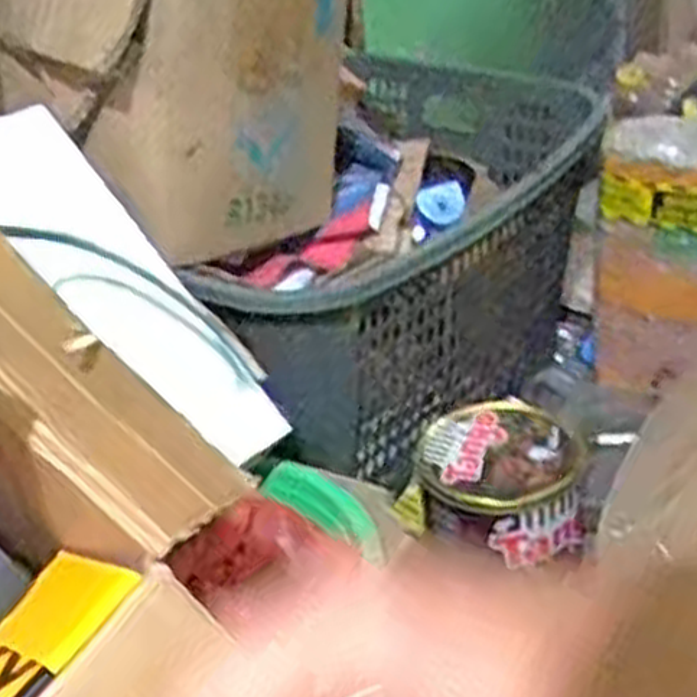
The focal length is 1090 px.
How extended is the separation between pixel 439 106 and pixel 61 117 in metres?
0.59

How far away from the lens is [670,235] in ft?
3.50

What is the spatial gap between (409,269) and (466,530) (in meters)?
0.24

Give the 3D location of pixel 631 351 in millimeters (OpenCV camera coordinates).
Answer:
(294, 3, 1141)

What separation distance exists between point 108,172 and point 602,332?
540mm

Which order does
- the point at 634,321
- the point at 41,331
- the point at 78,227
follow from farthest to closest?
the point at 634,321 → the point at 78,227 → the point at 41,331

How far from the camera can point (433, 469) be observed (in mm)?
973

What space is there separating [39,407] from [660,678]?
41.1 centimetres

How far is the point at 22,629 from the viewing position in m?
0.61

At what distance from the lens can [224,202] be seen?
0.94 meters

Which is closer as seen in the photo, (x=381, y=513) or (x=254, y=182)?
(x=381, y=513)

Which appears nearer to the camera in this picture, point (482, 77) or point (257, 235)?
point (257, 235)

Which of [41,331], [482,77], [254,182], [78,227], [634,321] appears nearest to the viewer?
[41,331]

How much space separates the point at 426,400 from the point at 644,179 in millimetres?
298

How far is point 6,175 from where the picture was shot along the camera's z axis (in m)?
0.85

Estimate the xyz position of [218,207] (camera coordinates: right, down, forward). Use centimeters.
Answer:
(-11.2, -12.2, 94.4)

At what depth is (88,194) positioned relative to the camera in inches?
34.13

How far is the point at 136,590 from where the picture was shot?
0.58 meters

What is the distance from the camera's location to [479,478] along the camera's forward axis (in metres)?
0.96

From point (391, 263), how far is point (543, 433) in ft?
0.68

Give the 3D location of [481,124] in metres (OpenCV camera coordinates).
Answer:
(0.163, -0.275, 1.345)

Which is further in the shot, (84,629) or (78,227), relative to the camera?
(78,227)

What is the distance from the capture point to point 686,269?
1.07 metres
